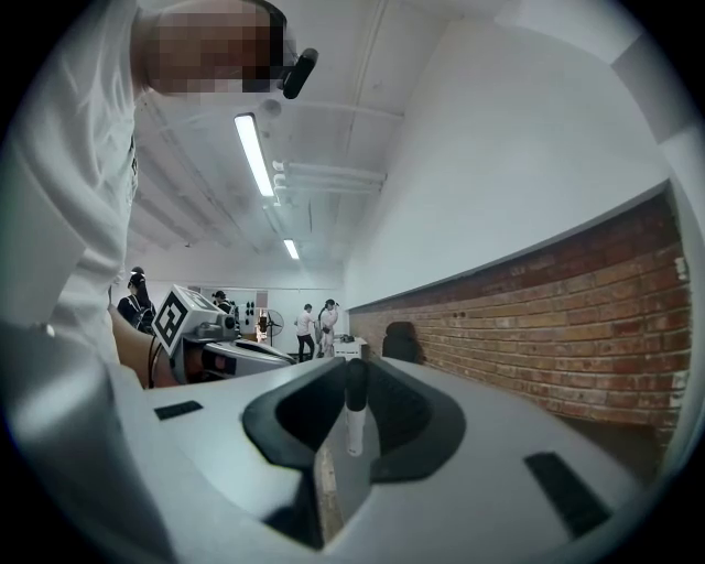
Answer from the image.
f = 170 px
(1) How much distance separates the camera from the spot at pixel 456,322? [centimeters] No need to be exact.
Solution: 96 cm, roughly.
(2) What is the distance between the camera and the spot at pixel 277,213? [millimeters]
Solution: Approximately 2486 mm.
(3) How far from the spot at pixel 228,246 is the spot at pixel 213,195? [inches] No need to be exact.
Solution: Straight line: 126 in.
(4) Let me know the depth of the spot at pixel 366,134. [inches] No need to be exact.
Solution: 62 in.
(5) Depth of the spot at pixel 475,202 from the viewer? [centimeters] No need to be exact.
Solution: About 66 cm.
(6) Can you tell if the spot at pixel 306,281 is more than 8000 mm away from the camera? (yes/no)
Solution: no
